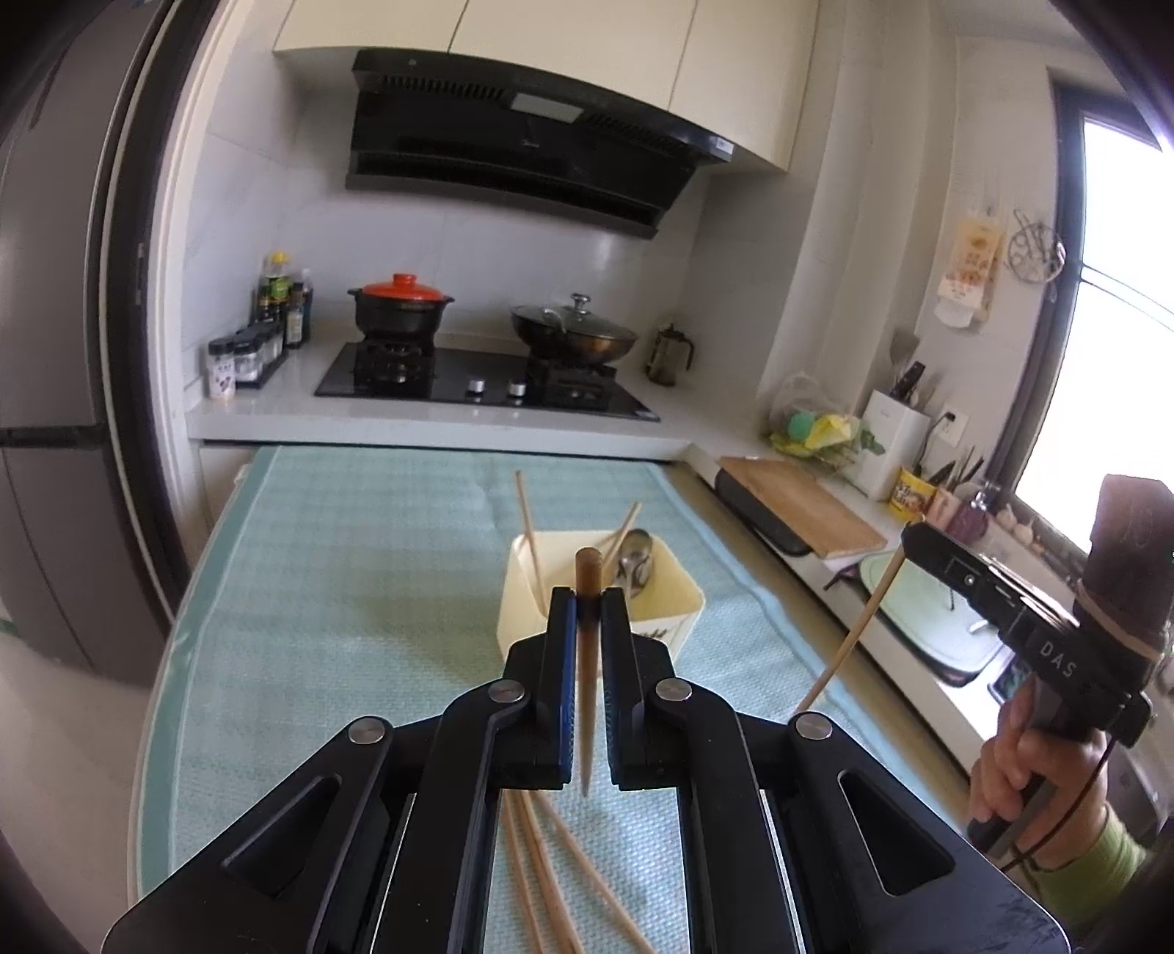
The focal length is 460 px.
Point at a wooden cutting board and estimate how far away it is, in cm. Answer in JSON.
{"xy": [804, 507], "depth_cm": 74.3}
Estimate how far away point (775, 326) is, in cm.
100.4
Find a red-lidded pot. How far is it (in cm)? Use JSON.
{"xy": [400, 305], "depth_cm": 83.3}
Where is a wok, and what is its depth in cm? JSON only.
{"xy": [574, 331], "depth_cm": 93.5}
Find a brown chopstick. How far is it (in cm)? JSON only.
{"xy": [588, 661], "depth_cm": 11.7}
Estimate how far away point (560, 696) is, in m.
0.078
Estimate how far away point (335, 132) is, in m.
0.791
